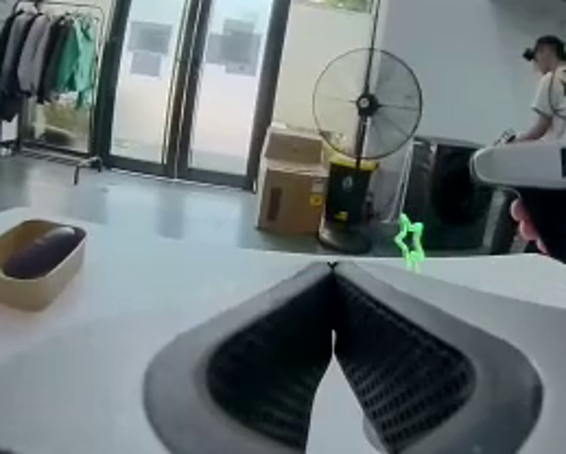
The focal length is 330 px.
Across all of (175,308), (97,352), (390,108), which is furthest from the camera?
(390,108)

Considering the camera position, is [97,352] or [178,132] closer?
[97,352]

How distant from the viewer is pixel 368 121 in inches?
91.93

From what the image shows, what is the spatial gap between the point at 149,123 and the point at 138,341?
3.170 m

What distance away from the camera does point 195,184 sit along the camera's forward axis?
10.993 feet

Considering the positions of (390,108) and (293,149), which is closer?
(390,108)

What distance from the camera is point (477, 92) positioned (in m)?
2.850

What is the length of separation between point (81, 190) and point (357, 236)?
7.516 feet

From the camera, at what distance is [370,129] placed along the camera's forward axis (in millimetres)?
2382

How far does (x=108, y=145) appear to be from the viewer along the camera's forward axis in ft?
10.489

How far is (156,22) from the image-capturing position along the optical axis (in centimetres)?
272.5

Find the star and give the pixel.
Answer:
(409, 241)

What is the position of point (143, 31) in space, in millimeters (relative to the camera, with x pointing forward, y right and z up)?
(2757, -1456, 1801)

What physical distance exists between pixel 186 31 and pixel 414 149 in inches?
95.43

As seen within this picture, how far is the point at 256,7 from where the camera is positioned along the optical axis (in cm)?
269.3

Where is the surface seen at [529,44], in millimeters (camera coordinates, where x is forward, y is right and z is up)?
(2634, 2764, 1824)

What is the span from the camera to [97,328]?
15.80 inches

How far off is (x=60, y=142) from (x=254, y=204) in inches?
89.71
